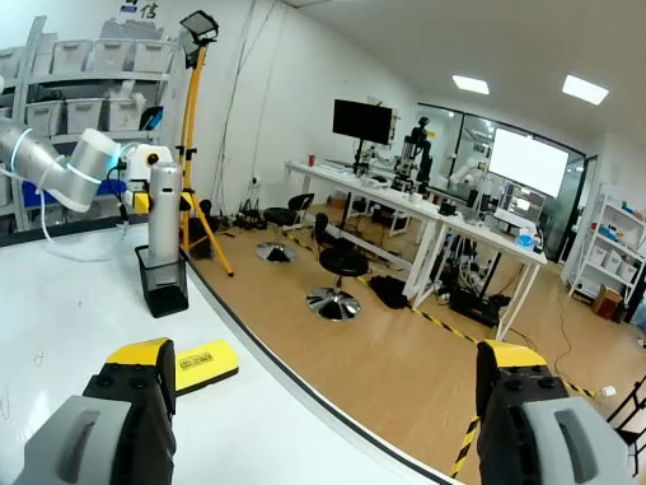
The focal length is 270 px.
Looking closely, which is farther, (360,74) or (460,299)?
(360,74)

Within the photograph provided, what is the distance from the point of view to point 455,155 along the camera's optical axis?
4946 millimetres

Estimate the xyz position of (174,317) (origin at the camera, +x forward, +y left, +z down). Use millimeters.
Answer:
(385, 246, 127)

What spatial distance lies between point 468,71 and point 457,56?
1.716 feet

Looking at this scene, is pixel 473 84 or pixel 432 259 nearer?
pixel 432 259

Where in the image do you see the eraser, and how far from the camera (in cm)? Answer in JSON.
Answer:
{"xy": [202, 363], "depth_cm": 29.3}

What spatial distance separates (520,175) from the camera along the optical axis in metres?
1.525

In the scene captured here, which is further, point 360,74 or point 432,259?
point 360,74

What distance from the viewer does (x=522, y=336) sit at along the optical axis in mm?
1749

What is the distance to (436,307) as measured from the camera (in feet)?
6.604

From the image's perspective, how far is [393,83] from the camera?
13.866ft

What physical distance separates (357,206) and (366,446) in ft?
12.323

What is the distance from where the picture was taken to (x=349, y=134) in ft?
8.155

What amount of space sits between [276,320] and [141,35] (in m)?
2.240

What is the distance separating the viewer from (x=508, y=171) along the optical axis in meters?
1.592

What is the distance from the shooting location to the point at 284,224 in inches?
85.05

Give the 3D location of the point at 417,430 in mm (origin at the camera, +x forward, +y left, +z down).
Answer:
(974, -437, 891)

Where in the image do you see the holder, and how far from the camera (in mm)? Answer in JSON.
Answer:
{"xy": [163, 281], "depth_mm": 371}

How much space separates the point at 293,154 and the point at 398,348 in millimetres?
2576

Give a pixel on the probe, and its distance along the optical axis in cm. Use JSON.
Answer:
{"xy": [164, 204], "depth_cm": 33.3}
